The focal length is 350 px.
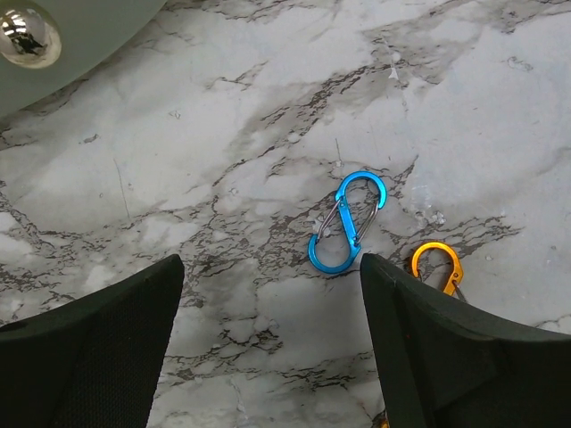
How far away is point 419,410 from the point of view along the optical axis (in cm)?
8.6

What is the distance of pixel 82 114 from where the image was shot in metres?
0.18

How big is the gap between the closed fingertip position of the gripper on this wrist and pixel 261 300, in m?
0.03

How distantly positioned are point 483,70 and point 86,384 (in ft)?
0.67

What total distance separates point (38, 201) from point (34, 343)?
147 millimetres

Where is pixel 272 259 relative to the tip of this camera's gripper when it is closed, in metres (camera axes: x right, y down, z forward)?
(-0.001, 0.001, 0.018)

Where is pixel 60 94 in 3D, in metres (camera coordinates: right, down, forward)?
(-0.121, -0.066, 0.184)

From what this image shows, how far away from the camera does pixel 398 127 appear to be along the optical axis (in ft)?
0.56

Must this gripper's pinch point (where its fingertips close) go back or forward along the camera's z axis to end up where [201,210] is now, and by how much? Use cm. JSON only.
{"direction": "forward", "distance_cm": 2.3}

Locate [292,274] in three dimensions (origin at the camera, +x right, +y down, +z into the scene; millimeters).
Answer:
(2, 26, 166)

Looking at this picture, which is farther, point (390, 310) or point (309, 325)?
point (309, 325)

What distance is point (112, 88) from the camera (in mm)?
183

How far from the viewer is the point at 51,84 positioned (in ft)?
0.51

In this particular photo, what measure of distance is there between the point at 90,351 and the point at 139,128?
5.15 inches

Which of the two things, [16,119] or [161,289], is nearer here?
[161,289]

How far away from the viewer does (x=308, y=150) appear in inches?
6.79

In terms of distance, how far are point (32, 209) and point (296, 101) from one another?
146 mm

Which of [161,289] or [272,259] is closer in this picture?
[161,289]

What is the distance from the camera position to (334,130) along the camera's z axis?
0.568 feet

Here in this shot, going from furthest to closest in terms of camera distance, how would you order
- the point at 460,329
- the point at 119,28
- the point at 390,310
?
1. the point at 119,28
2. the point at 390,310
3. the point at 460,329

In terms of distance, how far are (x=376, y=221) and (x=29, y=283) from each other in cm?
17.4

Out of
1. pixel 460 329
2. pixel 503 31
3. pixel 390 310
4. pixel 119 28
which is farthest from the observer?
pixel 503 31

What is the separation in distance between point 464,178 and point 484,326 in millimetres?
112

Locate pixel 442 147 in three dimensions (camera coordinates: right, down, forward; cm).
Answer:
(7.4, -3.5, 16.9)

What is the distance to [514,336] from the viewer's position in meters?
0.06

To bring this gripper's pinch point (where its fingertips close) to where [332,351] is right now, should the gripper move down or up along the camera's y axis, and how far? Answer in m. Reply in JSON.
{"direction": "down", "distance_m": 0.043}

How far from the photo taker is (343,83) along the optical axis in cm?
17.6
